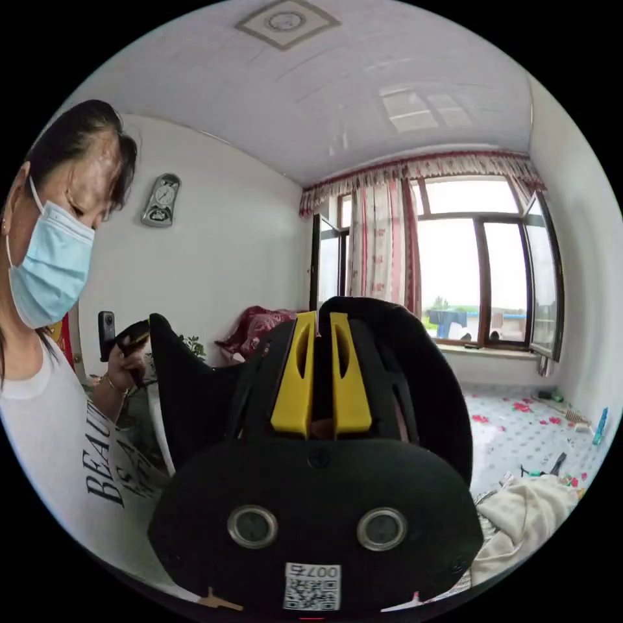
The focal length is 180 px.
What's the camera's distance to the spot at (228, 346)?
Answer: 220.4 cm.
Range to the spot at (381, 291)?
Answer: 252.2 cm.
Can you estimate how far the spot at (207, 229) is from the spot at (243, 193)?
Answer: 81.5 cm.
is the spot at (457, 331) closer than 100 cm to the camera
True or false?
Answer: False.
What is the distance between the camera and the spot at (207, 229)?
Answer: 190.4 cm.
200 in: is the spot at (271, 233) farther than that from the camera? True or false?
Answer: False.
